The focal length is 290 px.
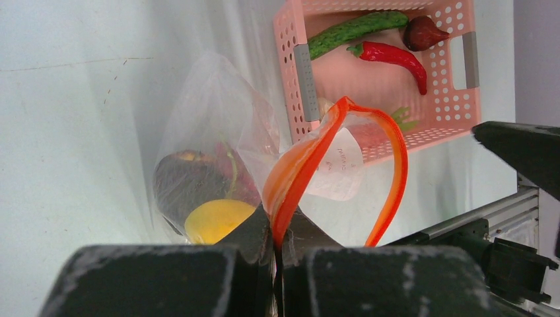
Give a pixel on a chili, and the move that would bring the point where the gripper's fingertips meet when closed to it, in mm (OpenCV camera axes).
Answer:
(396,58), offset (173, -169, 273)

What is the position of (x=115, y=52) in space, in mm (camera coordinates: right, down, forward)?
(-172, -110, 291)

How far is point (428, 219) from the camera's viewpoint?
1.693 feet

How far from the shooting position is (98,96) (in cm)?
28.7

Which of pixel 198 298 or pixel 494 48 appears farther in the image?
pixel 494 48

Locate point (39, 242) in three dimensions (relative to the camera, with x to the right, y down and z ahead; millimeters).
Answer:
(-237, 82, 275)

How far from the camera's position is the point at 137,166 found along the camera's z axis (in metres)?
0.307

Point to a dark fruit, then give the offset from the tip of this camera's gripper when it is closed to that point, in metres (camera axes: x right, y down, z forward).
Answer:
[422, 33], offset (0.213, -0.207, 0.274)

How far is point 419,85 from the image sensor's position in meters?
0.470

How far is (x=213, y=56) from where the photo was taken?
0.334 m

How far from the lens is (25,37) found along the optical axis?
0.260 meters

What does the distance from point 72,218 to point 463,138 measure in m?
0.627

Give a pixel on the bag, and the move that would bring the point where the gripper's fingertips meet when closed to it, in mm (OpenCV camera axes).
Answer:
(211,112), offset (-82, -74, 189)

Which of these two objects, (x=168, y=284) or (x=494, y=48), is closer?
(x=168, y=284)

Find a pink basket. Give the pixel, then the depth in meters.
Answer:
(455,98), 0.445 meters

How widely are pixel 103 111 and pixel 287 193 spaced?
0.277 meters

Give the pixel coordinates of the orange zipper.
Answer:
[304, 165]

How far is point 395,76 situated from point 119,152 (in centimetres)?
40.8

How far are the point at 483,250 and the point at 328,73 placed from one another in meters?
0.393

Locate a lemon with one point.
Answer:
(216, 221)

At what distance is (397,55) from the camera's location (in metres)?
0.421

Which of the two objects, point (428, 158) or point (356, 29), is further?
point (428, 158)

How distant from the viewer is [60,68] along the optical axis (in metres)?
0.272
